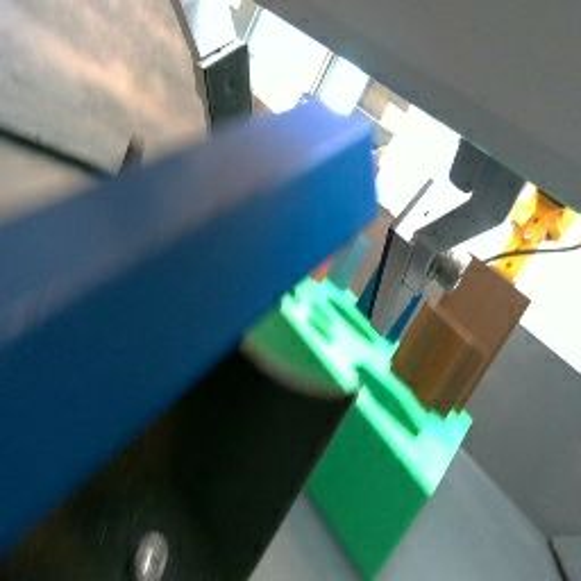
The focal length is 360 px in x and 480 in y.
[request] Please report the distance between the lens and the board located at column 375, row 489. (Unit: cm)
[reply] approximately 17.5 cm
[request] Depth reading at the point at column 17, row 380? (Unit: cm)
[reply] approximately 6.0 cm
[request] distance the point at column 41, row 37 and the board located at column 375, row 489
(Unit: cm)
[reply] approximately 35.9 cm
[request] What is the distance between the camera and the point at column 41, row 37? (Unit: cm)
[reply] approximately 29.2 cm
